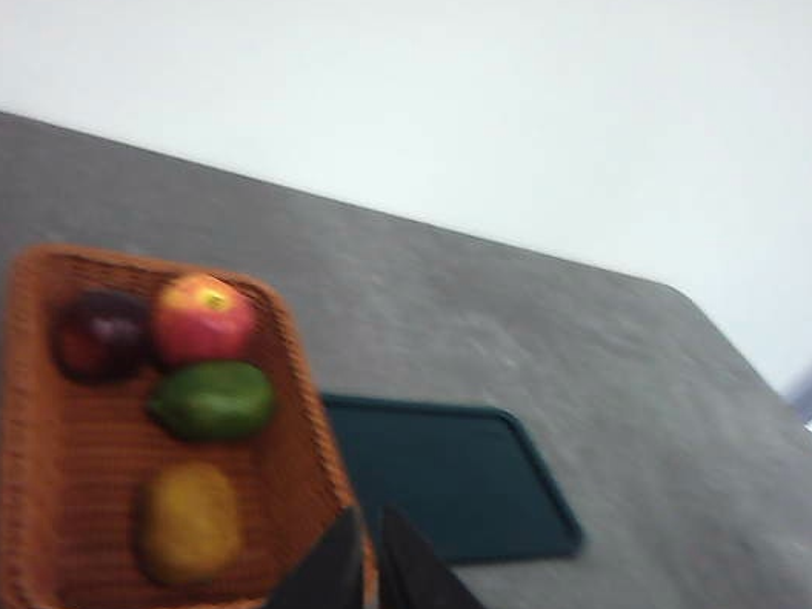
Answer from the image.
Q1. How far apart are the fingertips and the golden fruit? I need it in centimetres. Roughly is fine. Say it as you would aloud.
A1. Twenty-nine centimetres.

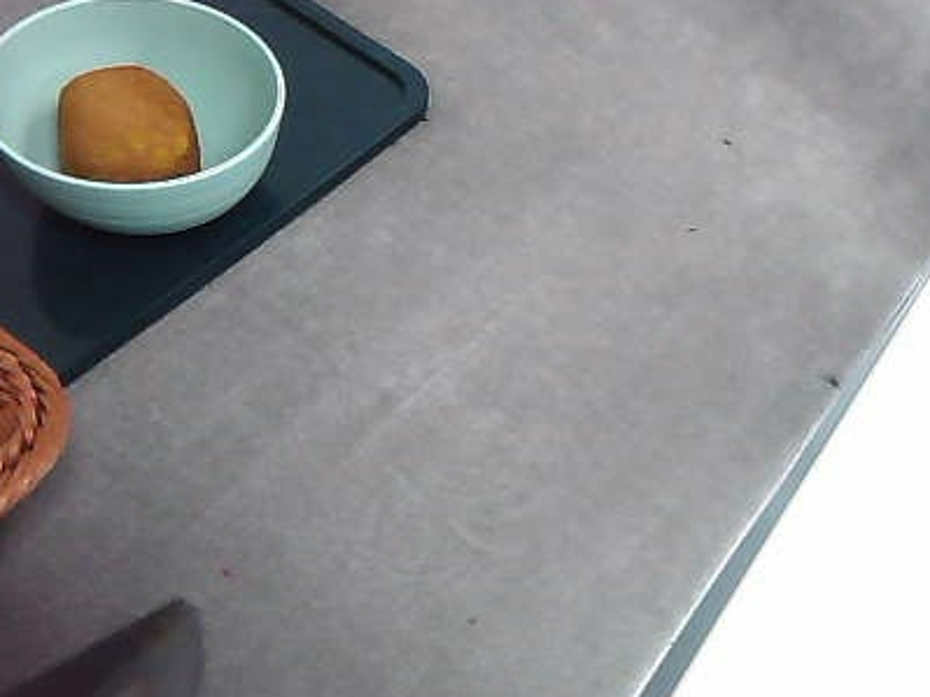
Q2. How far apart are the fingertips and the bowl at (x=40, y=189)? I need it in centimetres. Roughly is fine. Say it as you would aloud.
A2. Thirty-nine centimetres.

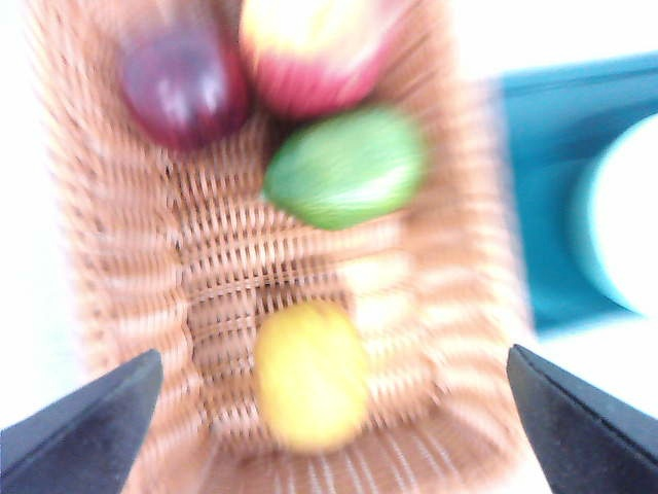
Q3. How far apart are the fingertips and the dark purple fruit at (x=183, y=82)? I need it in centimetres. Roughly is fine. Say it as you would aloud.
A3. Fifteen centimetres.

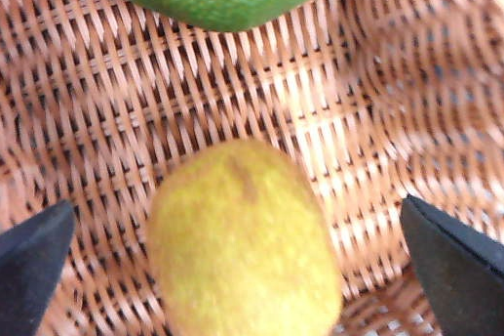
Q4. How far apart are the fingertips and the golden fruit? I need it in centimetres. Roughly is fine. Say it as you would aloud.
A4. One centimetre.

